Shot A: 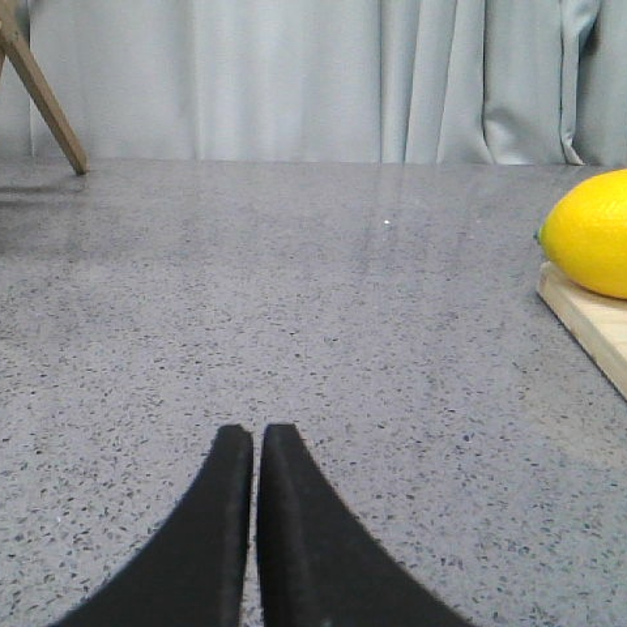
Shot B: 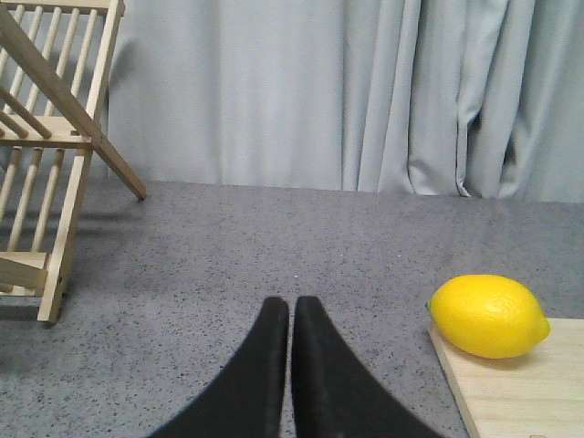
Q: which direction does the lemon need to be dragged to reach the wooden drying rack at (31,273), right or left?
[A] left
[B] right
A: A
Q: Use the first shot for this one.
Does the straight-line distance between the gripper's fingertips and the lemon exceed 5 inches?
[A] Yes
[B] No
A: A
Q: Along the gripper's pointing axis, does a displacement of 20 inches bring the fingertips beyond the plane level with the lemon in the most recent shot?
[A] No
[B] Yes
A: B
